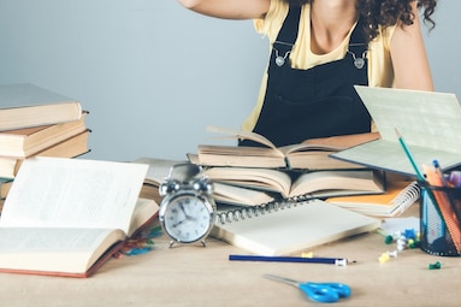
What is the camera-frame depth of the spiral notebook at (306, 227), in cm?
131.1
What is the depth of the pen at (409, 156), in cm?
123.4
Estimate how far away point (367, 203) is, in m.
1.439
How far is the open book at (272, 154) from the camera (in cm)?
153.6
